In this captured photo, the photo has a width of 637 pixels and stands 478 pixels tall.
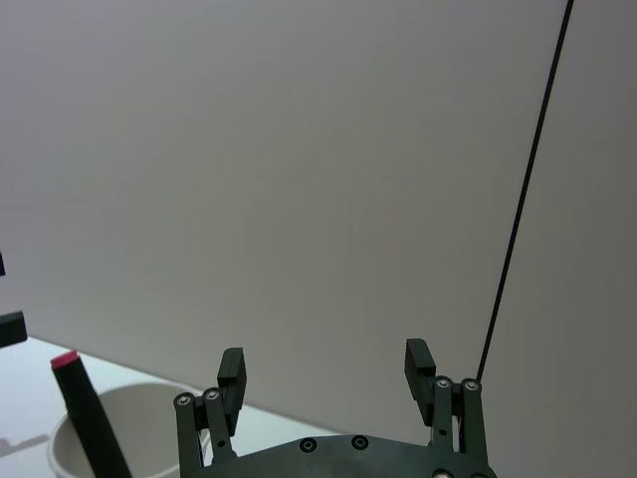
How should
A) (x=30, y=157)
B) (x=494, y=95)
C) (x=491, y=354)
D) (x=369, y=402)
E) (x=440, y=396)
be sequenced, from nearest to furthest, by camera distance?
(x=440, y=396), (x=494, y=95), (x=491, y=354), (x=369, y=402), (x=30, y=157)

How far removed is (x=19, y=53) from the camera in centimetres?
42.3

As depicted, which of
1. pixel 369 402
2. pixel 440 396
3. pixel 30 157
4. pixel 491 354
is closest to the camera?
pixel 440 396

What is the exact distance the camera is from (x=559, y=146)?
0.963 feet

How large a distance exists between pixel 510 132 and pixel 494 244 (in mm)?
89

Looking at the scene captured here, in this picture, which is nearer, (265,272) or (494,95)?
(494,95)

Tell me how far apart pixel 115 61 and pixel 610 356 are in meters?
0.524

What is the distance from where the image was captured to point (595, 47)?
0.896ft

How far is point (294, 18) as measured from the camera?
0.331m

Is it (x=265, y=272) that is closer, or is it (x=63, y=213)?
(x=265, y=272)

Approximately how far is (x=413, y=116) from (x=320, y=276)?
0.165 metres

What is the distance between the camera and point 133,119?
1.305ft

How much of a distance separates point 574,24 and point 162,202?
1.265 ft

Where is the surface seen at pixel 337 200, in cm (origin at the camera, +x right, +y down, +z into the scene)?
(1.9, -3.5, 35.4)

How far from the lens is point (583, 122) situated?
0.285 m

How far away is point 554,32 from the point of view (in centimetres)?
28.0

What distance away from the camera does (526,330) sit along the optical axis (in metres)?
0.331

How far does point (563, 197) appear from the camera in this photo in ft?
0.985

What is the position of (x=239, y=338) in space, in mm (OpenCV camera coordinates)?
(-83, 106, 418)

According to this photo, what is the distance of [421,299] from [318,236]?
10.9 cm

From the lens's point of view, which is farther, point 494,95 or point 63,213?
point 63,213

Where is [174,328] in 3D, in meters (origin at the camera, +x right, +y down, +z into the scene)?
(-0.160, 0.100, 0.441)

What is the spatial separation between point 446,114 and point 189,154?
9.54 inches
